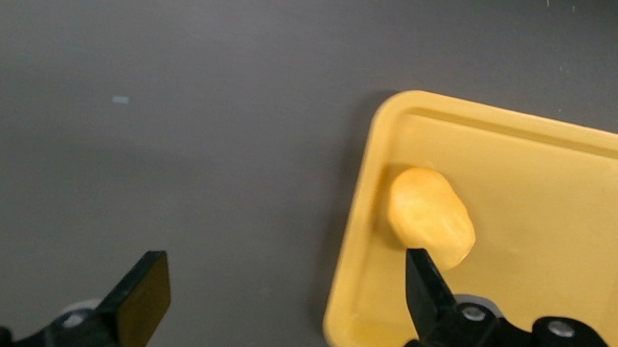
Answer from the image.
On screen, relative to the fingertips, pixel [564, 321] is lower.
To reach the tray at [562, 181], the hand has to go right.
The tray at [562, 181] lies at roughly 37.4 centimeters from the camera.
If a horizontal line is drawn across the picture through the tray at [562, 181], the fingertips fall below it.
